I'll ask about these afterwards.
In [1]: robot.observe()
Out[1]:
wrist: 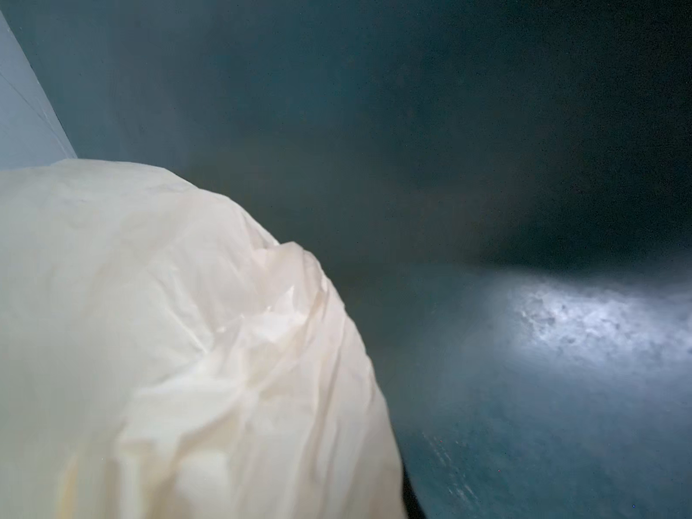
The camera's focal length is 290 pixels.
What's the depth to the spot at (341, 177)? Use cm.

14.0 cm.

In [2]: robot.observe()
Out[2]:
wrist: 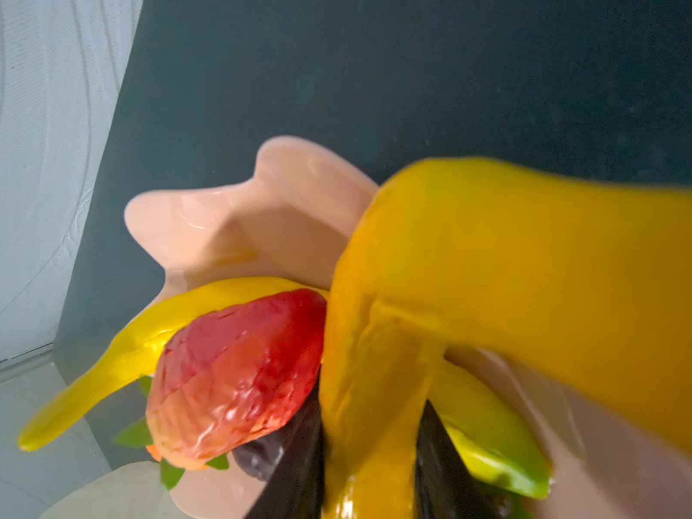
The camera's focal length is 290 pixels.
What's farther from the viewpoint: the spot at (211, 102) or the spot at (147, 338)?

The spot at (211, 102).

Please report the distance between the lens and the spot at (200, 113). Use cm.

19.4 cm.

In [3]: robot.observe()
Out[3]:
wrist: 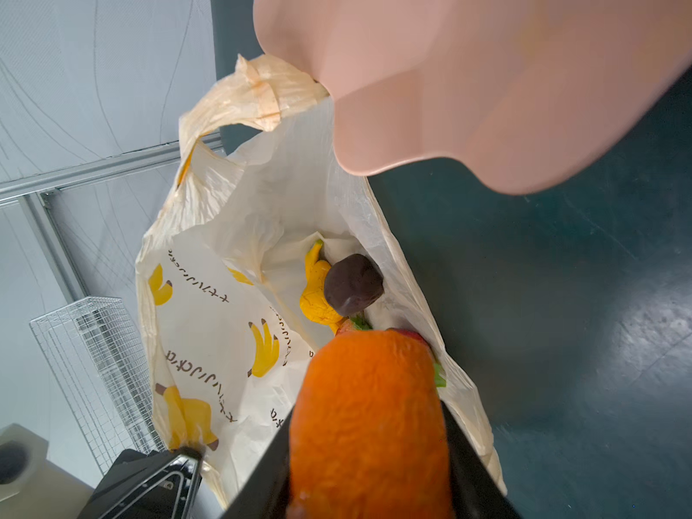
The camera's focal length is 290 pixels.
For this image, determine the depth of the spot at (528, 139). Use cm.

7.4 cm.

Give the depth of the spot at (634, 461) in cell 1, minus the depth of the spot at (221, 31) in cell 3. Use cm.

-35.4 cm.

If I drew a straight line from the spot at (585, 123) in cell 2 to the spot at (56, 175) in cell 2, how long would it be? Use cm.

40.9 cm.

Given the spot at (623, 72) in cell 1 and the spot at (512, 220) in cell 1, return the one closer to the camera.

The spot at (623, 72) in cell 1.

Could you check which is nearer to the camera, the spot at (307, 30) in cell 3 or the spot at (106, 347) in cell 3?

The spot at (307, 30) in cell 3.

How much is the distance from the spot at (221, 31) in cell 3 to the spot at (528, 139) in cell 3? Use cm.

53.9 cm.

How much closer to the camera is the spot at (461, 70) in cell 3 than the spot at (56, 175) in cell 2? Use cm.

18.5 cm.

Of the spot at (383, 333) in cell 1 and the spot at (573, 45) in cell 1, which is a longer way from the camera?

The spot at (383, 333) in cell 1.

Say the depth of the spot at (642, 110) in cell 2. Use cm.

7.9 cm.

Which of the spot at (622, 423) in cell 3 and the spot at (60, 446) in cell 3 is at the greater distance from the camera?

The spot at (60, 446) in cell 3.

